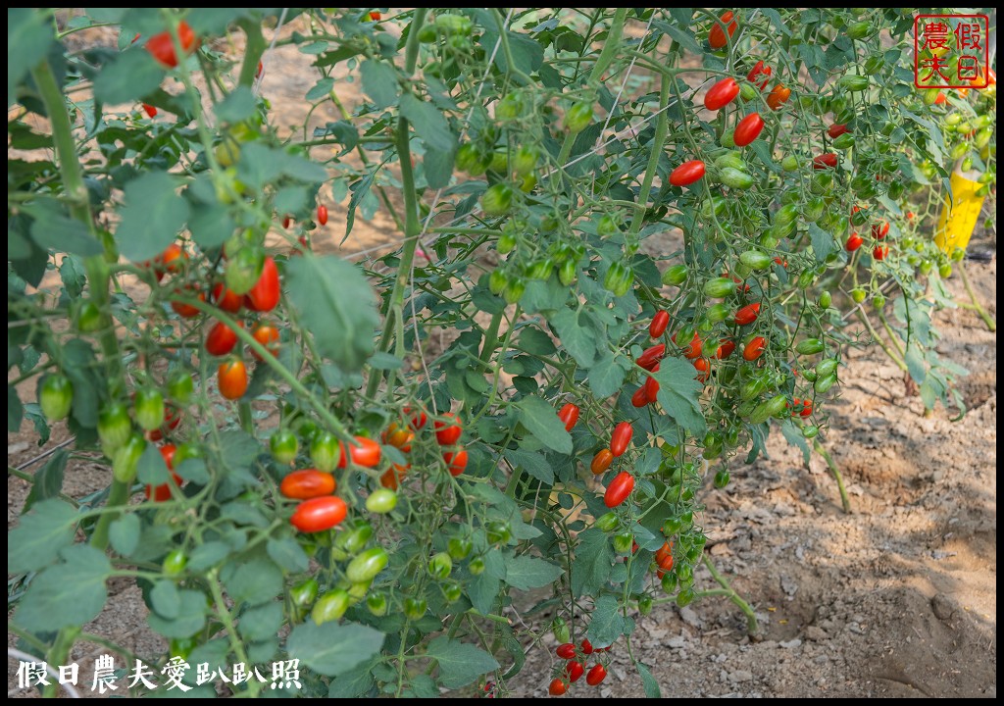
> How wide is the green leaf near column 334, row 307, so I know how far to open the claw?
(A) 0.09 m
(B) 0.06 m
B
> I'm trying to tell which is farther from the camera, the plant stem near column 732, row 597 or the green leaf near column 334, row 307.
(A) the green leaf
(B) the plant stem
B
> how far away is the green leaf near column 334, row 307 from the plant stem near column 732, row 597
(A) 0.39 m
(B) 0.78 m
B
> Need to know how long the green leaf near column 334, row 307 is before moving on.
(A) 0.04 m
(B) 0.09 m
(C) 0.18 m
(D) 0.02 m
B
